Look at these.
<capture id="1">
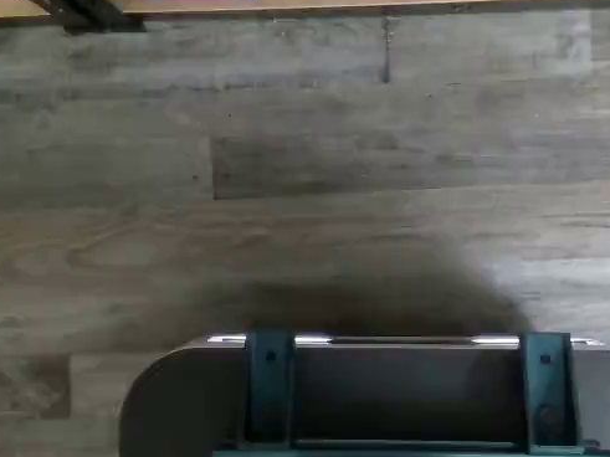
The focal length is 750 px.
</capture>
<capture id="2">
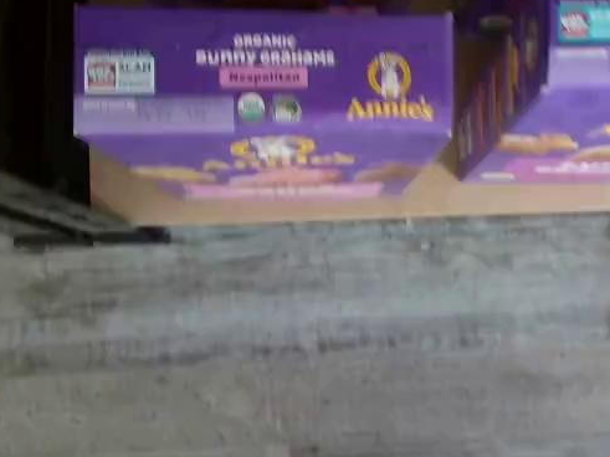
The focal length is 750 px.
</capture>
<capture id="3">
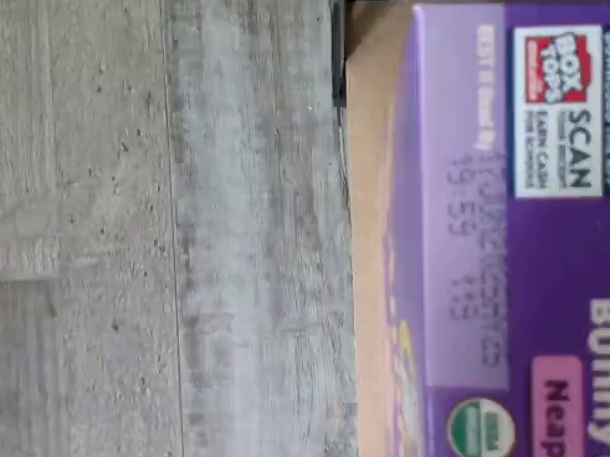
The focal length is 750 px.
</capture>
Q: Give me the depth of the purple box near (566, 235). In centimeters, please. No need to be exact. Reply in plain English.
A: The estimated depth of the purple box near (566, 235) from the camera is 11 cm.
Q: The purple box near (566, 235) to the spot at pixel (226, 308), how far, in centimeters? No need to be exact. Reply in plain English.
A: The real-world distance between the purple box near (566, 235) and the spot at pixel (226, 308) is approximately 29 cm.
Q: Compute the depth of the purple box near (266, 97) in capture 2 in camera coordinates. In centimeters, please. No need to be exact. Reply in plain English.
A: From where the picture was taken, the purple box near (266, 97) in capture 2 is about 27 cm away.
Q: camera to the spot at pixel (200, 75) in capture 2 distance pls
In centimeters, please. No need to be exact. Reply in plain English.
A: The photo places the spot at pixel (200, 75) in capture 2 at a depth of 27 cm.
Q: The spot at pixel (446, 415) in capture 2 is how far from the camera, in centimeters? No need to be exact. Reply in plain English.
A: In camera coordinates, the spot at pixel (446, 415) in capture 2 has a depth of 52 cm.
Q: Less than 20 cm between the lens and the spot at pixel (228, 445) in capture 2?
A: no
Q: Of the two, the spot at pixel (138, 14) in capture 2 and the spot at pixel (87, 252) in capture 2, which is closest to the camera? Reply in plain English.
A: In the comparison between the spot at pixel (138, 14) in capture 2 and the spot at pixel (87, 252) in capture 2, the closer to the camera is the spot at pixel (138, 14) in capture 2.
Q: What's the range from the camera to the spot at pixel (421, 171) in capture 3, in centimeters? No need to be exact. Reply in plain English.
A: Looking through the camera, the spot at pixel (421, 171) in capture 3 is about 11 cm away.
